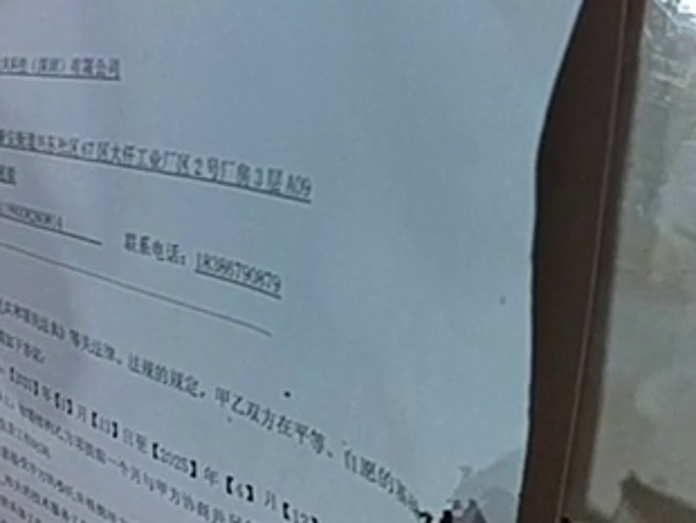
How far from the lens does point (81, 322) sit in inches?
6.72

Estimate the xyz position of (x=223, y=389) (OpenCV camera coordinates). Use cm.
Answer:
(-2.5, 2.5, 14.8)

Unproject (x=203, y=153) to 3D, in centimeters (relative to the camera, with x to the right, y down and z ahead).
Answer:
(-2.8, -2.0, 14.2)

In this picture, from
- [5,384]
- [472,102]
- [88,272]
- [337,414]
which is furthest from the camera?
[5,384]

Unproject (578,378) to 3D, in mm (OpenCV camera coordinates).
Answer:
(35, 19, 115)

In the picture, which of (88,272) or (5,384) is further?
(5,384)

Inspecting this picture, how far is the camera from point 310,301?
133 mm

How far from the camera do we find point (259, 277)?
0.14m

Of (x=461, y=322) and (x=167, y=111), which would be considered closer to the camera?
(x=461, y=322)

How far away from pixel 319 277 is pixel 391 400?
0.94 inches

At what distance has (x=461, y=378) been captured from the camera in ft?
0.38

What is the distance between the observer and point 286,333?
0.449ft

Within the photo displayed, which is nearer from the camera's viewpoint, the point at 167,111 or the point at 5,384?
the point at 167,111

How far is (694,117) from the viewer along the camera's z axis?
99 millimetres

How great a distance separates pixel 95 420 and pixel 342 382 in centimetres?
7.3

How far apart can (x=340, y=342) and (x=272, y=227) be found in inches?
0.92

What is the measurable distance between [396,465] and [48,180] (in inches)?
4.08

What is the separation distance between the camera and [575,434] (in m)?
0.12

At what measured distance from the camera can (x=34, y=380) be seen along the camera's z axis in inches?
7.31

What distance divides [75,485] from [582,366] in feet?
0.44

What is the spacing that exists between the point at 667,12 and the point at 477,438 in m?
0.07

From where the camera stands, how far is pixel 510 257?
0.11 m

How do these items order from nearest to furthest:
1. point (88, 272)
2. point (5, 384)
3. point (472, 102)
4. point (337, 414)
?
point (472, 102) < point (337, 414) < point (88, 272) < point (5, 384)
